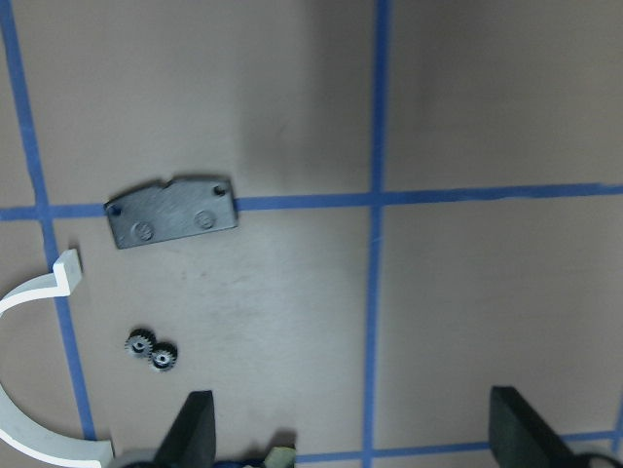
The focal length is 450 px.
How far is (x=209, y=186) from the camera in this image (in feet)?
1.097

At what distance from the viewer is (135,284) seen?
35.8cm

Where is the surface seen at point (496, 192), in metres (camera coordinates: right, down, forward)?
(0.144, -0.032, 0.358)

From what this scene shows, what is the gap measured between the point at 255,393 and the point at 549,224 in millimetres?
291

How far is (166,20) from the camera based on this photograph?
305mm

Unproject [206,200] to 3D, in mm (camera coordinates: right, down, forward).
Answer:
(-81, -25, 337)

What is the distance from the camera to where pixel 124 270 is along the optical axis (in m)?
0.354

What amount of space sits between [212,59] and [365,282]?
0.679ft

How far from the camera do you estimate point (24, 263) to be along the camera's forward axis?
34.6cm

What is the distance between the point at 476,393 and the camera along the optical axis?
1.352ft

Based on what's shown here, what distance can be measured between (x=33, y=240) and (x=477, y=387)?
1.286 ft

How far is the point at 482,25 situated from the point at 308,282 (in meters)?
0.234

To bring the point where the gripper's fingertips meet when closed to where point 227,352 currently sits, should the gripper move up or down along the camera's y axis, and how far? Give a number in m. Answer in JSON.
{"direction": "down", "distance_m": 0.044}

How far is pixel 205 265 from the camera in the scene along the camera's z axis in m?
0.362

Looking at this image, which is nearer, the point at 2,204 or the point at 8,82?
the point at 8,82

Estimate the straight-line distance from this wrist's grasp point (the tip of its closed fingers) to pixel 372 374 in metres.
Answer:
0.253

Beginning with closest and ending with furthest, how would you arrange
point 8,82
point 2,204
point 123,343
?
1. point 8,82
2. point 2,204
3. point 123,343

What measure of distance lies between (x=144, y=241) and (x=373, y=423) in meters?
0.260

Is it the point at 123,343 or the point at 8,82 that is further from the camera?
the point at 123,343

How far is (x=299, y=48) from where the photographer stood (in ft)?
1.058

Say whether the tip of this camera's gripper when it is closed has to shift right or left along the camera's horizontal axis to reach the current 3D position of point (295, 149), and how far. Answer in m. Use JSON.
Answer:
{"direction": "left", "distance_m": 0.027}

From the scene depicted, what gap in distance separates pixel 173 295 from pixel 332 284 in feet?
0.424

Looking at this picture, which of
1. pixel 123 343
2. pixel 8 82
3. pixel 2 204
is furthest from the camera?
pixel 123 343

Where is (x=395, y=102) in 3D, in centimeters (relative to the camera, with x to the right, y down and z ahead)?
(6.0, -9.7, 33.6)

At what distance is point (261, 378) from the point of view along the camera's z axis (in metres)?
0.400

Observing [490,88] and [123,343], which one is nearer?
[490,88]

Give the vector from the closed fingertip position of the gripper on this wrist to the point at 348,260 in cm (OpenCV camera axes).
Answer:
(1.6, -3.6, 21.3)
